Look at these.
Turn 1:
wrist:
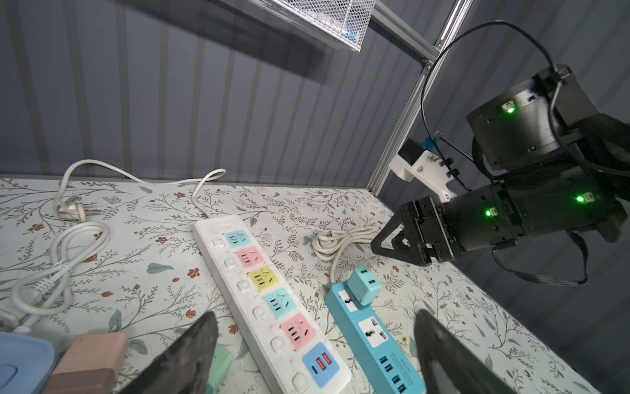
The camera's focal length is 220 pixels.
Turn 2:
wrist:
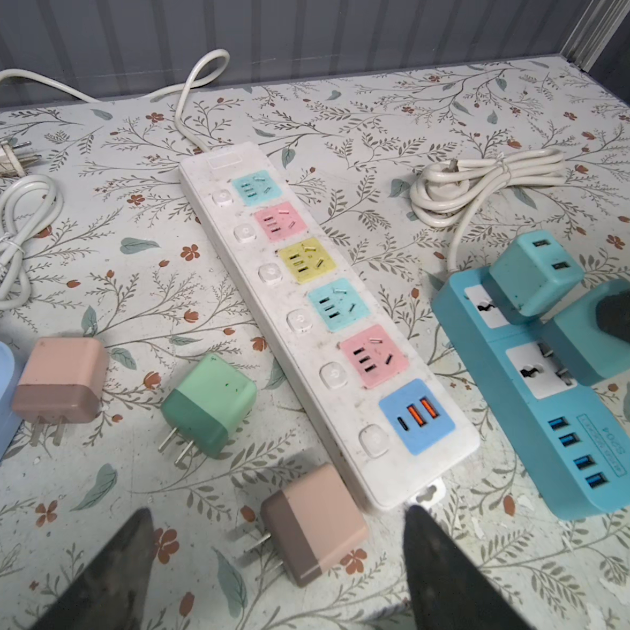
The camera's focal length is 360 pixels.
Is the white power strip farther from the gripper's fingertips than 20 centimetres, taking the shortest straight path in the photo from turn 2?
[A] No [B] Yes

A

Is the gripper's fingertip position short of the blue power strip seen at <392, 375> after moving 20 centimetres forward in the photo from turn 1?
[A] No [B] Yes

A

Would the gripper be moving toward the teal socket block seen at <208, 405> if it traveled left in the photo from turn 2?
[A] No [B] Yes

B

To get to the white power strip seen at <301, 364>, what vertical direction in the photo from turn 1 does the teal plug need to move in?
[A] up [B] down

B

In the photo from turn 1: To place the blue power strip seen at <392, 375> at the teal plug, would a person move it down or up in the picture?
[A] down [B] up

B

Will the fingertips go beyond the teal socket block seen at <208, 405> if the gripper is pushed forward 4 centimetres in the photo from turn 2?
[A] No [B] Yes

A

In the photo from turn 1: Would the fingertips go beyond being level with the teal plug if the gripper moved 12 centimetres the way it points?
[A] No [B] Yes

A

